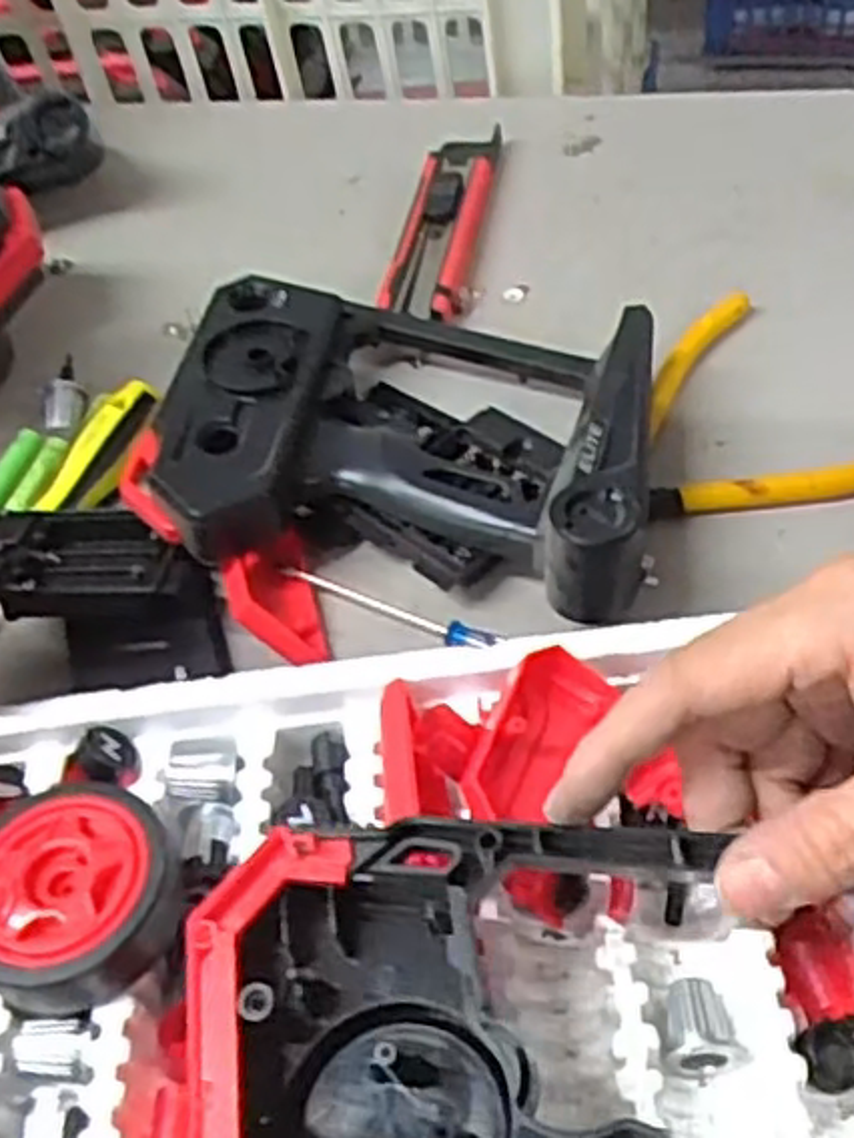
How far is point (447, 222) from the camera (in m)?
0.535
